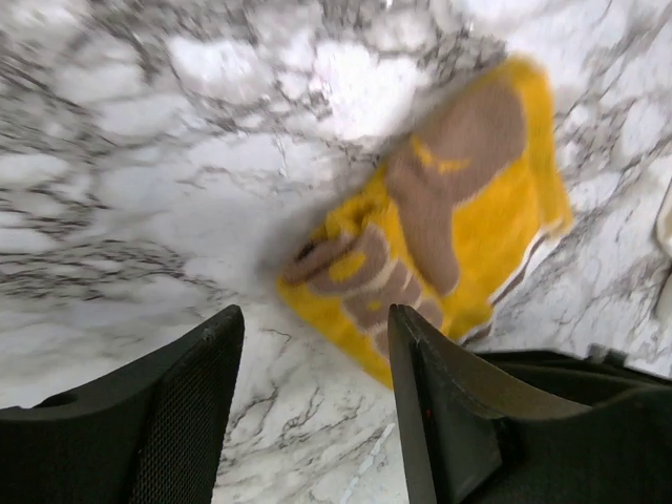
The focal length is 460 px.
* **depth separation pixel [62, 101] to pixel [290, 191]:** 52 mm
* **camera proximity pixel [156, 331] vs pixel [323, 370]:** pixel [156, 331]
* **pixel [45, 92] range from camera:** 142 mm
